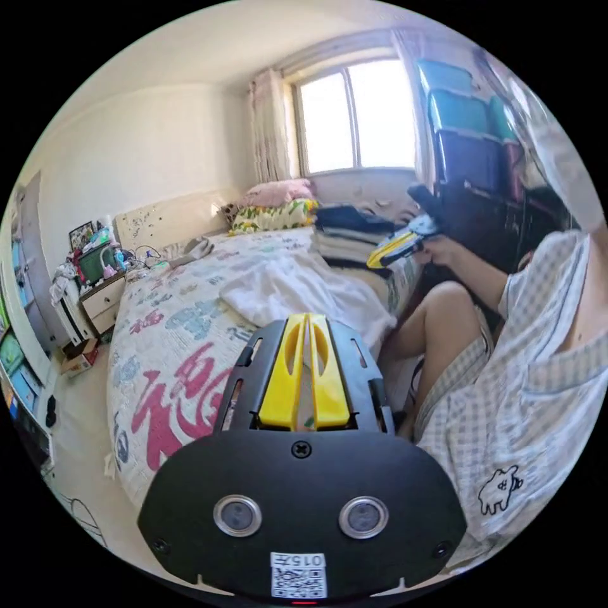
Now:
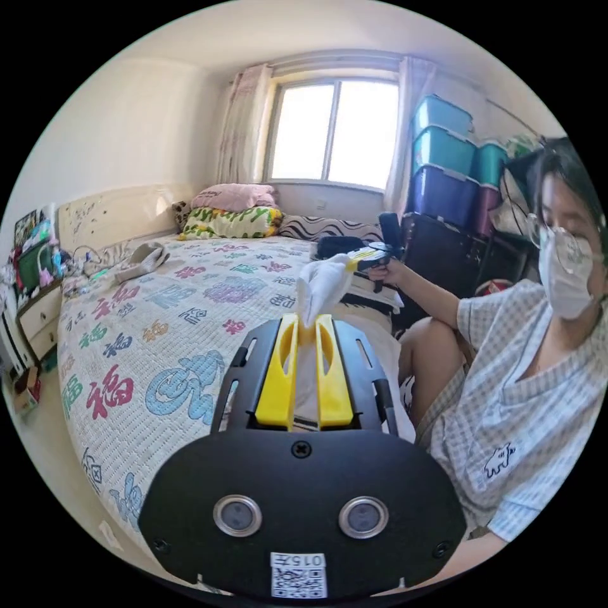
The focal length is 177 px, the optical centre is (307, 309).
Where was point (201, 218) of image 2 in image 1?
[246, 216]
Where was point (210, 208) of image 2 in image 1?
[254, 206]
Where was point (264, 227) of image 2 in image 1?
[301, 218]
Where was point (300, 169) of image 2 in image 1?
[333, 160]
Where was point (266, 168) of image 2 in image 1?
[302, 164]
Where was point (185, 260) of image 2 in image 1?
[227, 249]
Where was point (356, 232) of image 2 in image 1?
[389, 212]
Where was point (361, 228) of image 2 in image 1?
[393, 207]
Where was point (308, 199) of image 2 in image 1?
[344, 187]
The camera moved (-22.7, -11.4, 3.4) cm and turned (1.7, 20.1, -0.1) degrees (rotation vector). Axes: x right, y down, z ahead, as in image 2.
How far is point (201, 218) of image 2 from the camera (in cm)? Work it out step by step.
Same point in image 1: (246, 216)
Lens distortion: too large to triangulate
Depth by eye ≈ 159.3 cm
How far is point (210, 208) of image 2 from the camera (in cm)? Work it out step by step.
Same point in image 1: (254, 206)
Lens distortion: too large to triangulate
Depth by eye ≈ 162.4 cm
